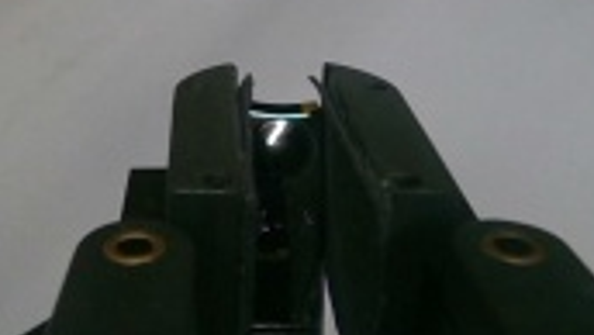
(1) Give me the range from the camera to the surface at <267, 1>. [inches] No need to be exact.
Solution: Depth: 9 in.
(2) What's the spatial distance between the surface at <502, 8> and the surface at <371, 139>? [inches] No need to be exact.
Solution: I get 7 in.
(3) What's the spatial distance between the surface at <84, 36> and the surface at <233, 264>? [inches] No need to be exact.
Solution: About 7 in apart.
